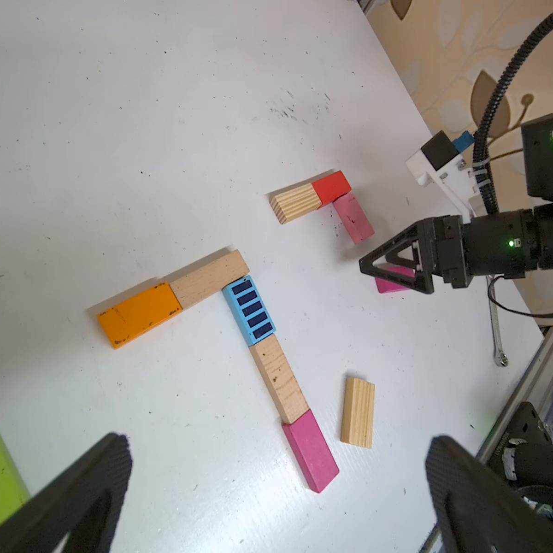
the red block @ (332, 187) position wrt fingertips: 3 in right, 0 in up and 13 in forward.
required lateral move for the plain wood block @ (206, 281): Left.
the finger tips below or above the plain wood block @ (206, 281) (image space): Below.
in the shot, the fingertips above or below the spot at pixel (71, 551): Above.
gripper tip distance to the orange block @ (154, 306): 8 in.
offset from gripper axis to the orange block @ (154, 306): 4 in left and 2 in down.
